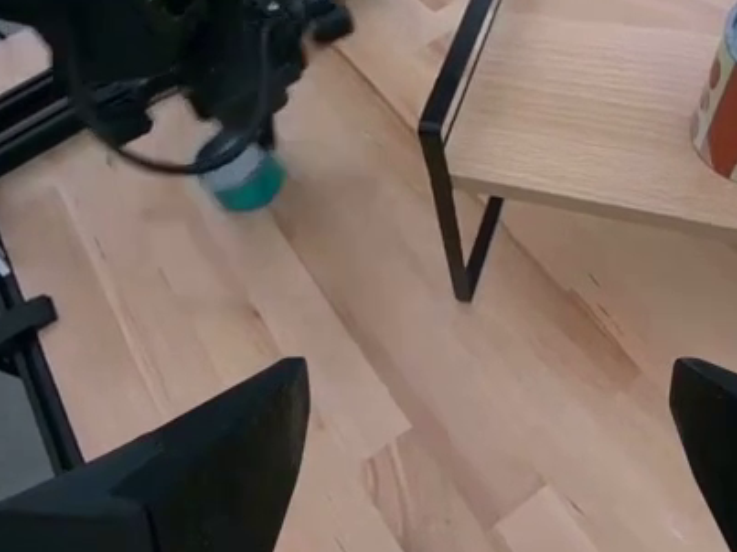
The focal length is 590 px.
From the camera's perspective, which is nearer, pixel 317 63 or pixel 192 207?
pixel 192 207

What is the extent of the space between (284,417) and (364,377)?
0.316 meters

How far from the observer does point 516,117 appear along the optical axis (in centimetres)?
29.3

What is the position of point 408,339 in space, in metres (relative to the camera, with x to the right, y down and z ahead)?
(0.029, 0.043, 0.411)

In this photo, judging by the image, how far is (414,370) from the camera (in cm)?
39.9

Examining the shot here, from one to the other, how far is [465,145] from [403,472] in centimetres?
20.5

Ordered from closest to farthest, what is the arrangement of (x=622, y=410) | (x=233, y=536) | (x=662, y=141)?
(x=233, y=536), (x=662, y=141), (x=622, y=410)

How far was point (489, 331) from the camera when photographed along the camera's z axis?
0.398 meters

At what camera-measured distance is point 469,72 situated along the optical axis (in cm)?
29.3

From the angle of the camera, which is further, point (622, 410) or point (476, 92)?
point (622, 410)

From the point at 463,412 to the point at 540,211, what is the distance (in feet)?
0.527

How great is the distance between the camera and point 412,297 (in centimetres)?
42.5

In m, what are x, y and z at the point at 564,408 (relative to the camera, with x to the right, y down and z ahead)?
(0.124, 0.084, 0.363)

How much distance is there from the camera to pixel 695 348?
1.173 ft

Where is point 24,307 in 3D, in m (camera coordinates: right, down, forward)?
(-0.262, 0.025, 0.492)

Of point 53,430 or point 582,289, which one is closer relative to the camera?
point 582,289

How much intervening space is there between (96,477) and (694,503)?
35.1 cm

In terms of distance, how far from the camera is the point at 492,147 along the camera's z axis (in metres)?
0.288

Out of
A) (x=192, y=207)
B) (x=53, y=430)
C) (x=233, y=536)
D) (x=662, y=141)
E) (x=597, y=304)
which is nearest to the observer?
(x=233, y=536)

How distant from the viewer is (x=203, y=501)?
0.071 metres

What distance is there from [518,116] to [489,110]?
0.015 metres

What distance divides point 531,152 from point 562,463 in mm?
191

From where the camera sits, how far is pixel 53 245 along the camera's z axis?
0.527 meters
